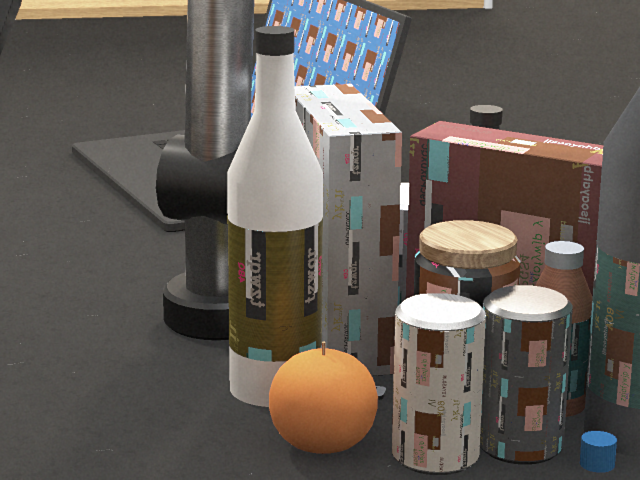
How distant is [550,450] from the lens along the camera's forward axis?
1.191 m

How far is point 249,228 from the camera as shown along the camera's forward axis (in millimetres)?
1239

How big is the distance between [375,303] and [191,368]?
0.169 meters

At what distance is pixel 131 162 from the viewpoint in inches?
74.43

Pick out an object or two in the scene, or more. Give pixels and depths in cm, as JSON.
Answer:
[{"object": "can", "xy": [438, 383], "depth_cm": 114.7}, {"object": "bottle", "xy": [273, 230], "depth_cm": 123.4}]

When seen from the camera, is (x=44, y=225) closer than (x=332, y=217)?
No

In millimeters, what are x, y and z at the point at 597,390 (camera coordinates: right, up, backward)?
(212, -115, -1214)

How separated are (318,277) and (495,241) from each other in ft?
0.489

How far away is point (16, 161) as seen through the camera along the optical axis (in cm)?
193.3

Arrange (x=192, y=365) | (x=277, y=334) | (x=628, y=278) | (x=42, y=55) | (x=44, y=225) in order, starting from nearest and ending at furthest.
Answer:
(x=628, y=278) < (x=277, y=334) < (x=192, y=365) < (x=44, y=225) < (x=42, y=55)

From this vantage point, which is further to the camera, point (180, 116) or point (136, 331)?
point (180, 116)

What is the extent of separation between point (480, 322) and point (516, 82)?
1236mm

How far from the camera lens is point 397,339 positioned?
3.807 ft

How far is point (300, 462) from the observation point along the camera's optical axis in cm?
119.3

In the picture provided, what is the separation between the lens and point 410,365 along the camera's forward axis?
3.778 ft

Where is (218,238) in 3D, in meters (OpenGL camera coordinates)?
(-0.089, 0.001, -1.399)

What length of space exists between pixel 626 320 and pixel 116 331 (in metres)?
0.483

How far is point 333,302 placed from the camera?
4.302 feet
